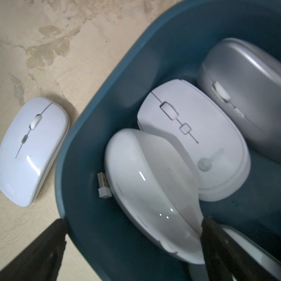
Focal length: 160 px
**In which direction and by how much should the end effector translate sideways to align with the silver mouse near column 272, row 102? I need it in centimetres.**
Right by 8.3 cm.

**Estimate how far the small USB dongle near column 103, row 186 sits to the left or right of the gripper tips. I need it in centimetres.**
Left by 2.5 cm.

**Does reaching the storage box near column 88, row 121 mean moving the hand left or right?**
Left.

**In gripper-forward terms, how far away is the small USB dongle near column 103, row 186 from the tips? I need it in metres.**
0.034 m.

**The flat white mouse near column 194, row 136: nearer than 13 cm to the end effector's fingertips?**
Yes.

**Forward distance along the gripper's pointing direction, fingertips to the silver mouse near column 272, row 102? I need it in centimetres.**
3.3 cm.

